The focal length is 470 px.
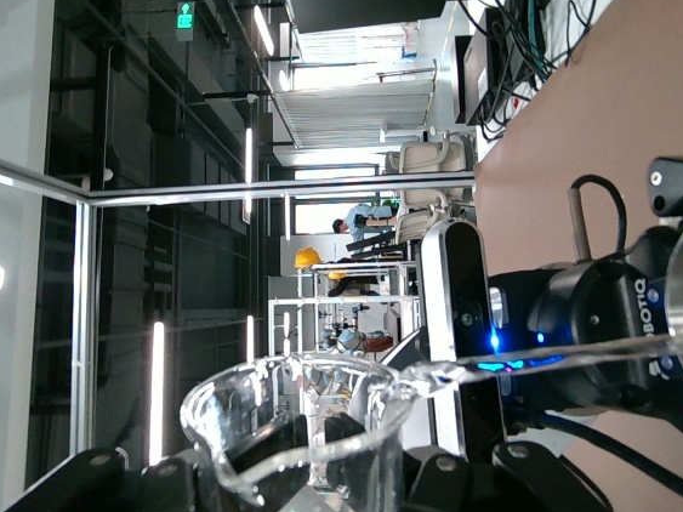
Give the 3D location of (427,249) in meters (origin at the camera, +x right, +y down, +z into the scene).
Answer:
(0.041, -0.003, 0.220)

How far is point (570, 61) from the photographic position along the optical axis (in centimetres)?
68.1

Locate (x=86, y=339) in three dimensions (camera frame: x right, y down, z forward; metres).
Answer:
(-0.728, 0.237, 1.353)

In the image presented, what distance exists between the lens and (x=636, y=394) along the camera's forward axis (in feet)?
0.59

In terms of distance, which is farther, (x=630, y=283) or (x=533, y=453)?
(x=630, y=283)

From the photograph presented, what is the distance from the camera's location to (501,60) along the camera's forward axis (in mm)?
946

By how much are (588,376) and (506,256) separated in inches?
35.35

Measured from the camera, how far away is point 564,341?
0.20m

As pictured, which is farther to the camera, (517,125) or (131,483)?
(517,125)

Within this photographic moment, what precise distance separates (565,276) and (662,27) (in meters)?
0.41

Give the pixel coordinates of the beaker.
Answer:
(311, 421)

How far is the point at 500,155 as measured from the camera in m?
1.06

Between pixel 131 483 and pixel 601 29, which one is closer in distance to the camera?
pixel 131 483

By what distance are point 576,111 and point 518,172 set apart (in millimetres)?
277

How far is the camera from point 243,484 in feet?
0.33

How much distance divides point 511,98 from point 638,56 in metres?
0.49

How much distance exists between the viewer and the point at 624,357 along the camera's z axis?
0.589 feet

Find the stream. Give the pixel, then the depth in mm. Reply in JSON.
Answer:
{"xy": [544, 360], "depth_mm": 201}

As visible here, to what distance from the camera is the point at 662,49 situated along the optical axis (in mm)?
465
